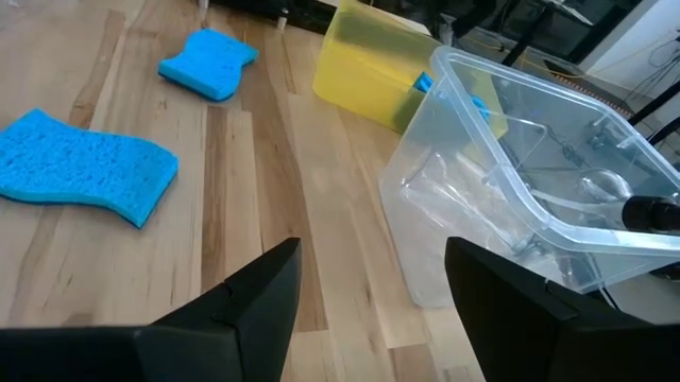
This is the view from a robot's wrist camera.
Tell me the distance between pixel (330, 53) and pixel (185, 191).
A) 22.4 cm B) 35.9 cm C) 57.6 cm
-> A)
What distance is pixel (522, 323) from the camera at?
A) 6.8 cm B) 24.6 cm C) 46.7 cm D) 13.0 cm
-> A)
From the camera, how far is pixel (616, 15)?
A) 222.4 cm B) 391.4 cm
-> B)
From the camera's viewpoint, is pixel (185, 191) closer in than pixel (330, 53)?
A) Yes B) No
-> A)
At what distance from the camera does pixel (313, 31) appear?
A) 26.5 cm B) 53.9 cm C) 13.1 cm D) 109.5 cm
-> B)
From the camera, how far is pixel (190, 202)?
A) 27.2 cm B) 39.1 cm C) 18.9 cm
-> A)
Tell me the distance from the camera to pixel (447, 144).
A) 27.1 cm B) 17.2 cm
-> A)
